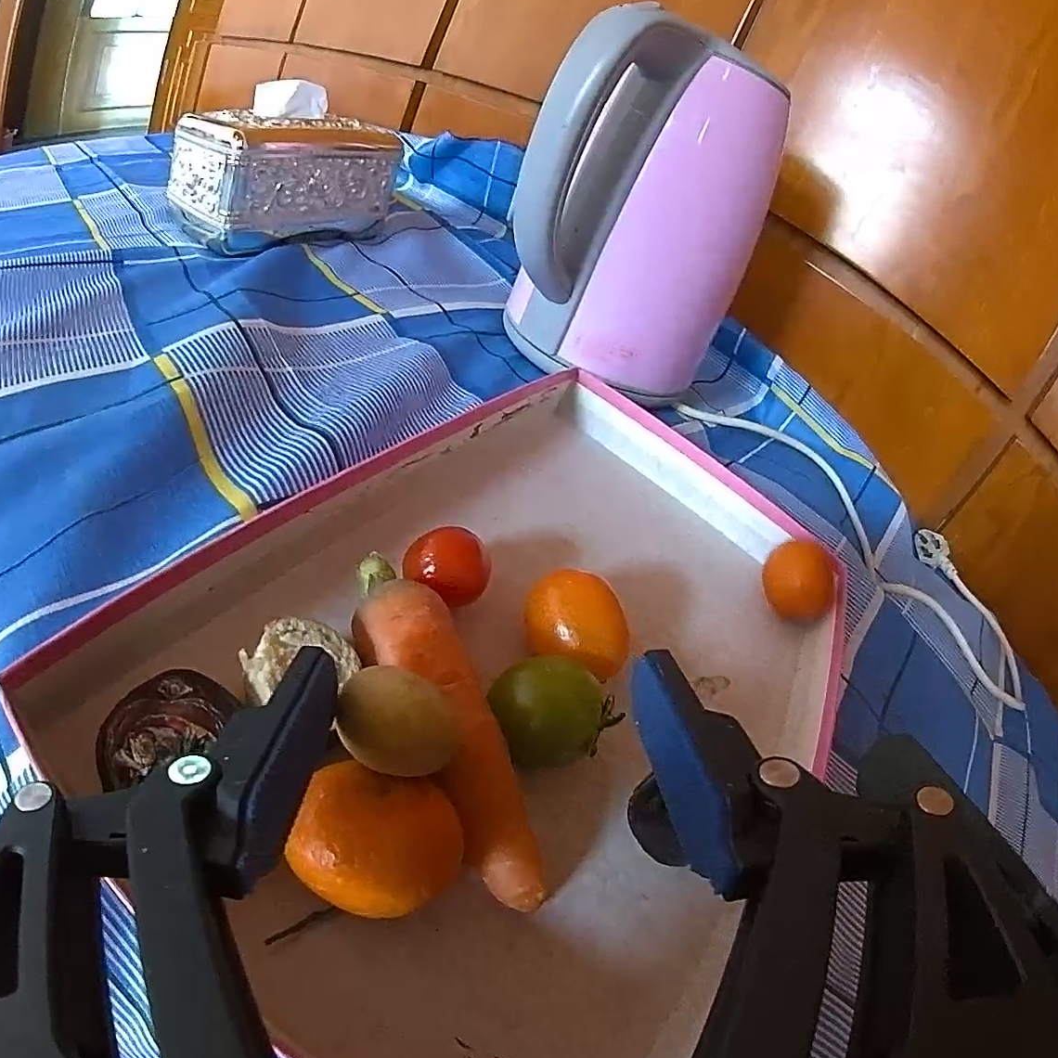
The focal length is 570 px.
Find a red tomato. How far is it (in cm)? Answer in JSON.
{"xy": [448, 565], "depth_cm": 17.7}
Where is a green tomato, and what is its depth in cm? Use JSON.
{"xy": [548, 710], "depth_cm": 14.7}
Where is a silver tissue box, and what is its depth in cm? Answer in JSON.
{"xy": [284, 178], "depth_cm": 35.0}
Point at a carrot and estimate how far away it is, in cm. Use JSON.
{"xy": [482, 752], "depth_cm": 13.1}
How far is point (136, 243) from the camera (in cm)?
33.5
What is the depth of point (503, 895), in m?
0.12
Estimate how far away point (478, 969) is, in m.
0.11
